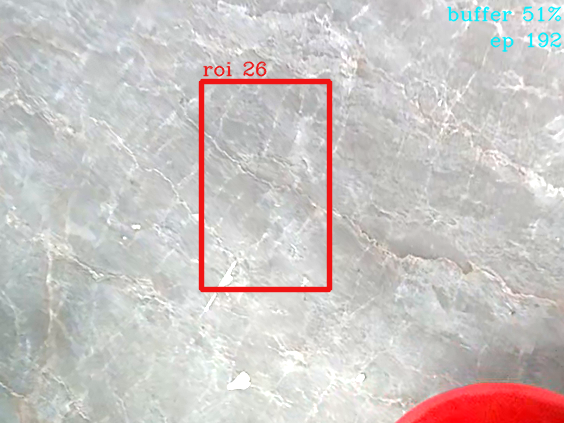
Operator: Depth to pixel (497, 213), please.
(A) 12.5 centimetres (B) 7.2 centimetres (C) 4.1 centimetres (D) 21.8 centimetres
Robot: (D)
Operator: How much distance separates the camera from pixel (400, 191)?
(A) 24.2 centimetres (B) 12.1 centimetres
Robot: (A)
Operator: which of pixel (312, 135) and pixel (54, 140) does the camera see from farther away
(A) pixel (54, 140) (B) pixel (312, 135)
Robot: (A)
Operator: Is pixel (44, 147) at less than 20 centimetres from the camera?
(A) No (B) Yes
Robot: (A)
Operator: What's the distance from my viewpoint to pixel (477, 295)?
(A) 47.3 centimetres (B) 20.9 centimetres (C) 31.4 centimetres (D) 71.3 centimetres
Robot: (B)
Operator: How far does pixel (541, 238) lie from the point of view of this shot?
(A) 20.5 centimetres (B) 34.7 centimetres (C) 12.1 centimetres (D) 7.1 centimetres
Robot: (A)
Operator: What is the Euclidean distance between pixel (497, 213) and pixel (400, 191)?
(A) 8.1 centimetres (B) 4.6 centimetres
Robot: (B)
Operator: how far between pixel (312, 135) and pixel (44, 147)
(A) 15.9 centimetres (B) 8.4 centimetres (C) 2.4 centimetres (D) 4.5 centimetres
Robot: (A)
